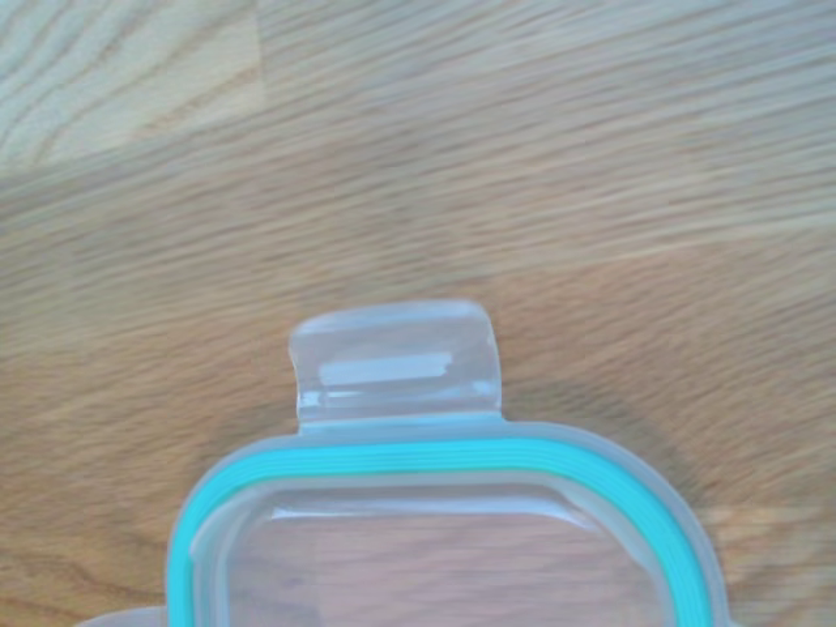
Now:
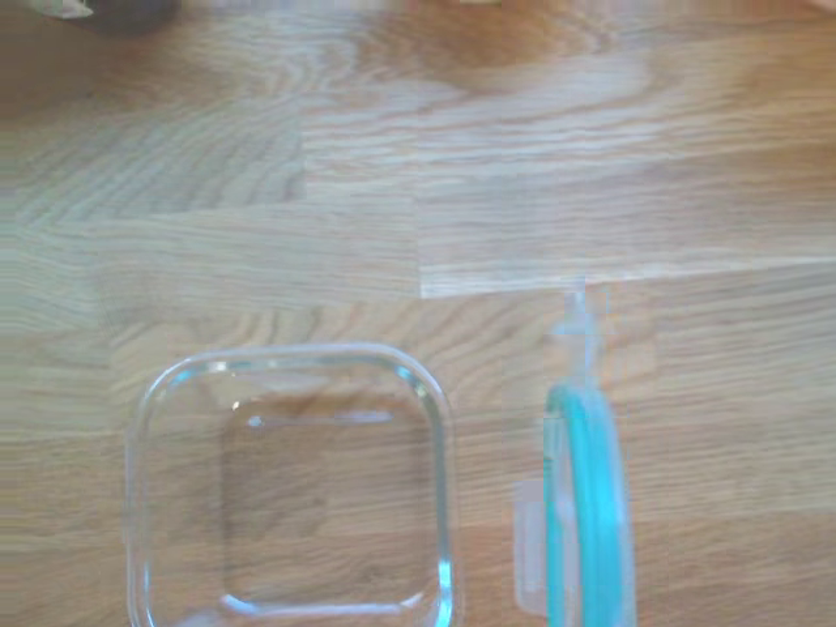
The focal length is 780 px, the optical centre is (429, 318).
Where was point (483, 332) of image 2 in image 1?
[36, 50]
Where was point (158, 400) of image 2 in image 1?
out of view
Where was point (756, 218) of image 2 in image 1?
out of view
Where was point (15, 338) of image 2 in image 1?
out of view
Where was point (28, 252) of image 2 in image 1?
out of view
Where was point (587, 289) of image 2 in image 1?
out of view
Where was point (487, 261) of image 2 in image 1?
out of view
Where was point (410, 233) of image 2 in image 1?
out of view
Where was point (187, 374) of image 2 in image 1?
out of view
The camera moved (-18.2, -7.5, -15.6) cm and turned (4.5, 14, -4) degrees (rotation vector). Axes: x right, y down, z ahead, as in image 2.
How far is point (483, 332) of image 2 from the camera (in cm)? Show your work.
Same point in image 1: (36, 50)
Lens distortion: small
With the camera's turn undone = (36, 50) rotated by (-4.5, -14, 4) degrees = (-204, 40)
Shift in x = -204 - 483 = -687 px
Pixels from centre = -204 - 429 = -633 px
Depth = (focal length × move right - pixels from centre × move ahead) / shift = (780 × (-18.2) - (-633) × (-15.6)) / (-687) = (-14196 - 9874.8) / (-687) = -24070.8 / (-687) = 35.0 cm
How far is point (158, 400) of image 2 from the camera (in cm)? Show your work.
Same point in image 1: out of view, so can't triangulate
Estimated depth ≈ 36.8 cm
